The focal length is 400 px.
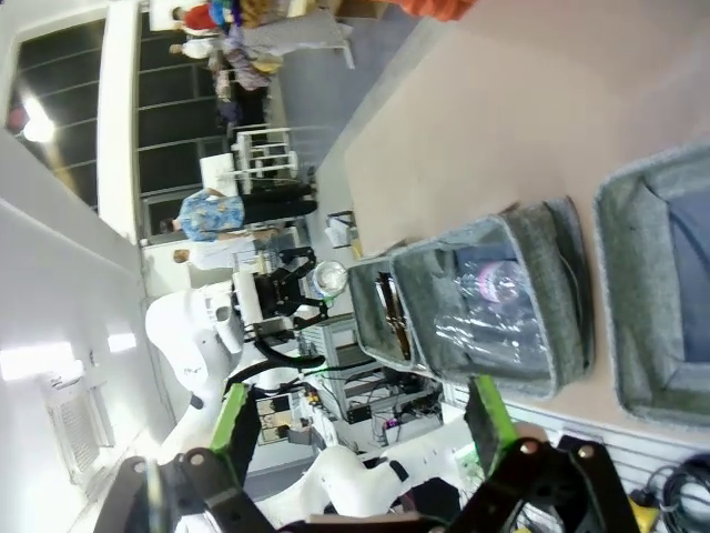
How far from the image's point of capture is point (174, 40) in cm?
602.8

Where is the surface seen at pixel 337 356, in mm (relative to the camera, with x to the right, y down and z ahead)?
(-108, 526, 2494)

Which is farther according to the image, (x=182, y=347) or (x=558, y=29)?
(x=182, y=347)

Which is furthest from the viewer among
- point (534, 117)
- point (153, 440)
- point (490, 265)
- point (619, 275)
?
point (153, 440)

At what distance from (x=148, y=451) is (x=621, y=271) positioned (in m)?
5.013

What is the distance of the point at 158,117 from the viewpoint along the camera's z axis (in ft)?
19.407

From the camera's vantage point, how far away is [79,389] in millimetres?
2650

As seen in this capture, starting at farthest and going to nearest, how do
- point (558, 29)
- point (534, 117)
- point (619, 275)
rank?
point (534, 117)
point (558, 29)
point (619, 275)

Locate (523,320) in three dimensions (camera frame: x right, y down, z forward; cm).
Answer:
(22.2, 6.1, 49.2)

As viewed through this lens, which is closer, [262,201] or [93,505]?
[93,505]

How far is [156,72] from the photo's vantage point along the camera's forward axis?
19.361ft

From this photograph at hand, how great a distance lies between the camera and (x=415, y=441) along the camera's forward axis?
0.916 meters

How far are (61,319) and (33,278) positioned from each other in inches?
20.06

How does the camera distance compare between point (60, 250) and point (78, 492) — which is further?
point (60, 250)

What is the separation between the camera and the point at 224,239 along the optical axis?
4541 millimetres

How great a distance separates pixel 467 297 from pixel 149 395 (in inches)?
212.17

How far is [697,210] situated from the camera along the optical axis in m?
0.258

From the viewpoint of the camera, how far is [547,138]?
1.389 feet

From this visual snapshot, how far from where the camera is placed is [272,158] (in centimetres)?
554.1

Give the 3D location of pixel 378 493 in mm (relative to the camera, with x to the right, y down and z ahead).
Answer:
(56, 506, 825)

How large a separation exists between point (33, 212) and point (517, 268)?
10.409ft

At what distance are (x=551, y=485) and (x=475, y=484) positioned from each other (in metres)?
0.937

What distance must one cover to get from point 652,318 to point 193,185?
6709 millimetres
